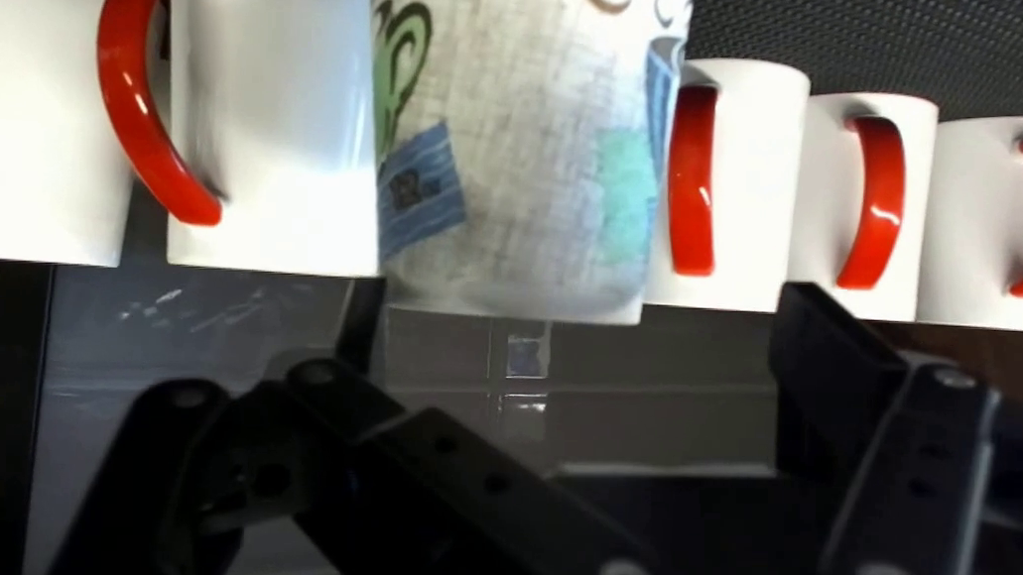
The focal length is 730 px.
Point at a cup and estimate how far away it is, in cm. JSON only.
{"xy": [529, 97], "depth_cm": 13.8}
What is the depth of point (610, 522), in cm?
7.7
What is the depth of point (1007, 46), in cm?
28.3
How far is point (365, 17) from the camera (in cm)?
23.4
